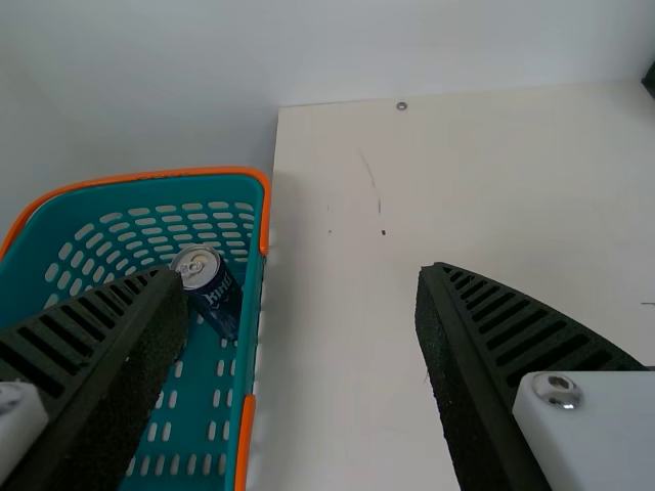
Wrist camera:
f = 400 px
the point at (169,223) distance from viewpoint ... 51.0 centimeters
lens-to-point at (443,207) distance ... 44.2 centimeters
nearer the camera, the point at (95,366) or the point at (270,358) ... the point at (95,366)
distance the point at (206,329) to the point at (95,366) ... 48.9 centimeters
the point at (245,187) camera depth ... 44.3 centimeters
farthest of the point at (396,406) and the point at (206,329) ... the point at (206,329)
